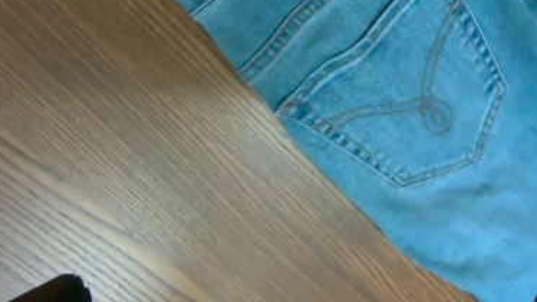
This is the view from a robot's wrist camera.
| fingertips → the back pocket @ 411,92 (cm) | 24 |
